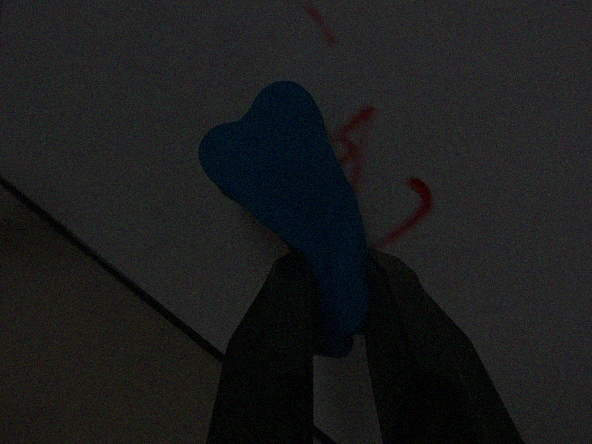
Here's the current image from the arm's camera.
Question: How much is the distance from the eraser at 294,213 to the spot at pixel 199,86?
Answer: Around 5.8cm.

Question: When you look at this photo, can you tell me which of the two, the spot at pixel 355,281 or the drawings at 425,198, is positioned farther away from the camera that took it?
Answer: The drawings at 425,198.

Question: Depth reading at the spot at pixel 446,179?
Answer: Around 10.3cm.

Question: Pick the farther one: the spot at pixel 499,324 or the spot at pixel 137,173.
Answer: The spot at pixel 137,173.

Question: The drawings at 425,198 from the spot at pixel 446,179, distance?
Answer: Around 0.8cm.

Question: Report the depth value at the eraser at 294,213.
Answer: Around 9.6cm.

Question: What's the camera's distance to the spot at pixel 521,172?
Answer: Around 9.6cm.

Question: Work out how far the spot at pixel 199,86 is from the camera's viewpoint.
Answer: Around 12.0cm.

